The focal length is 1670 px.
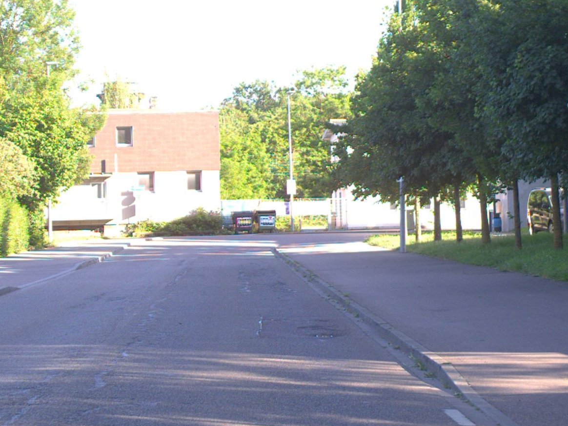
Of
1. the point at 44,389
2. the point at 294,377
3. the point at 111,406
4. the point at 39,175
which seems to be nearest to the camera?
the point at 111,406

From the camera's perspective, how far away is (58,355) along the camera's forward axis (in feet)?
52.9

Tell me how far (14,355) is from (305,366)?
310cm

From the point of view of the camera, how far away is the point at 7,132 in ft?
206

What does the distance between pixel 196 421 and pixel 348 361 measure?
4.71 meters

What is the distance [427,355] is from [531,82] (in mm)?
11290

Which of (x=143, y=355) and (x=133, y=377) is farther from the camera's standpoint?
(x=143, y=355)

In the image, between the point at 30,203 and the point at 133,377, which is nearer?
the point at 133,377

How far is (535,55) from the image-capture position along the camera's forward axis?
2695 cm

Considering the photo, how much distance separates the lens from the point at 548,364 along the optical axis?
14.6m

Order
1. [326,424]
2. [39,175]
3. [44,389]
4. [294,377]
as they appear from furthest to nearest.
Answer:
[39,175] > [294,377] > [44,389] > [326,424]

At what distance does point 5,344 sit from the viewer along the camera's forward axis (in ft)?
58.1

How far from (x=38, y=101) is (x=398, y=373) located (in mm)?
56574

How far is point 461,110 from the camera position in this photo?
37.2m

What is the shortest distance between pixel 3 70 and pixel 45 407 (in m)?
69.0

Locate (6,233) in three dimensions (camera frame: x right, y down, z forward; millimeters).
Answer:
(-9730, 738, 58416)

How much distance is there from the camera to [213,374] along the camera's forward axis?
47.2ft

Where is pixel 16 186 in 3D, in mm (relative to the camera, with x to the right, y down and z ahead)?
(-9485, -934, 59217)

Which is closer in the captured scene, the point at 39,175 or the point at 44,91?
the point at 39,175

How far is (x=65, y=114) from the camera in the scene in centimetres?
7120

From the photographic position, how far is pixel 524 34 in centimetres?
2739

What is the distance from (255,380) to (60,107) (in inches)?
2293

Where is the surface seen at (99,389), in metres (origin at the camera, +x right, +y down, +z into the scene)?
(-1.44, 1.37, 13.05)
